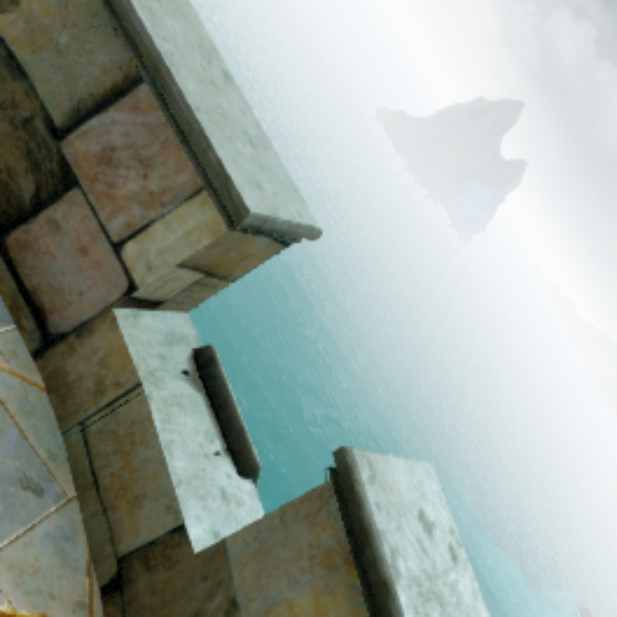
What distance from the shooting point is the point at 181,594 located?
326 cm

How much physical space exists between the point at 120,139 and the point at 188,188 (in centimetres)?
44

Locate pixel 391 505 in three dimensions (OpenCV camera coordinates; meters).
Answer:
(0.34, 0.81, 2.99)

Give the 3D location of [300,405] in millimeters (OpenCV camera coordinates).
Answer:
(-574, 9464, 71742)

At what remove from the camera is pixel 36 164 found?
4.02 metres

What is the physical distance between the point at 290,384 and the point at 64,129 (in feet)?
240

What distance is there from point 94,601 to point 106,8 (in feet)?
9.29

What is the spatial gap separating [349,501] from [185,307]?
70.7 inches

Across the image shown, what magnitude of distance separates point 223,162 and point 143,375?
1111 millimetres

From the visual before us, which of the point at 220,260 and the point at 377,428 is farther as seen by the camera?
the point at 377,428

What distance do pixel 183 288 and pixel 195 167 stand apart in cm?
68

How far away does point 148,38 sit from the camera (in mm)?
3722

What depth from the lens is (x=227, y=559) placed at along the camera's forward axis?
3.20 metres

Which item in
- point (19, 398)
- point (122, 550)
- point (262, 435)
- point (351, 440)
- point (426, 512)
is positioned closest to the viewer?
point (426, 512)

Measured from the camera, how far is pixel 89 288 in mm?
3935

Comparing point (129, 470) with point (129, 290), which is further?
point (129, 290)

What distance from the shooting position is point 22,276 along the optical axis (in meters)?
4.08

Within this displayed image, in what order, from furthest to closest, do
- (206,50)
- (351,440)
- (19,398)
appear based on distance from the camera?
1. (351,440)
2. (206,50)
3. (19,398)

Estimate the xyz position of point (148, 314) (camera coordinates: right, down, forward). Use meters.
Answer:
(-0.84, 0.04, 4.09)

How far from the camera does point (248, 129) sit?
4044mm

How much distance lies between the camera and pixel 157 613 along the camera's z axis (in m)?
3.29

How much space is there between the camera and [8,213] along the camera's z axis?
410 cm

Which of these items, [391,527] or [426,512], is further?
[426,512]
